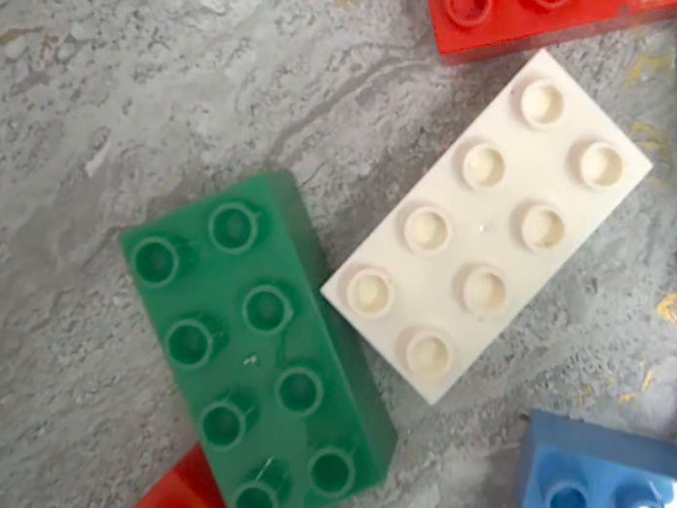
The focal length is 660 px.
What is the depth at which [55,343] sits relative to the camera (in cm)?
17.2

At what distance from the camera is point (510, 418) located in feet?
0.495

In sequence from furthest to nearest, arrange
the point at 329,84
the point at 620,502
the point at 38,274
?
the point at 38,274 > the point at 329,84 > the point at 620,502

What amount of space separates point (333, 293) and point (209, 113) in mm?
51

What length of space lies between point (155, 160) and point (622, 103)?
0.106 metres

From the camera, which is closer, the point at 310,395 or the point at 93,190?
the point at 310,395

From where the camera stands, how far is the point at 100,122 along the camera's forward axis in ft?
0.536

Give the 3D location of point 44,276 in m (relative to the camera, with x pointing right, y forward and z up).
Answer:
(-0.063, 0.171, -0.003)

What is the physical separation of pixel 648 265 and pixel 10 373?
147mm

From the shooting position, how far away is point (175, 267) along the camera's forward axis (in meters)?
0.136

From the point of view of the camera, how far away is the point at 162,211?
163 mm

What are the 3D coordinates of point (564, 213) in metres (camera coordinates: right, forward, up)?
(0.043, 0.120, 0.007)

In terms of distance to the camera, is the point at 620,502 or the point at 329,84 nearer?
the point at 620,502

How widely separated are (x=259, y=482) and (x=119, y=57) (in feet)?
0.300

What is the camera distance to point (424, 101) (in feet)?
0.478

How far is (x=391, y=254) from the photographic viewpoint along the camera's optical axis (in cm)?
13.2

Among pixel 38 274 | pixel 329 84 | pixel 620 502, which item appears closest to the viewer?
pixel 620 502

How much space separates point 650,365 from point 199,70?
120mm

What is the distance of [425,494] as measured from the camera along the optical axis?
0.157m

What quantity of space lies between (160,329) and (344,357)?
0.118 feet

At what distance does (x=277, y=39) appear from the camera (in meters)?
0.152

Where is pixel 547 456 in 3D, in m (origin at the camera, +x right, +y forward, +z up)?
(0.043, 0.132, -0.039)

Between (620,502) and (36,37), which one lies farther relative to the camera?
(36,37)
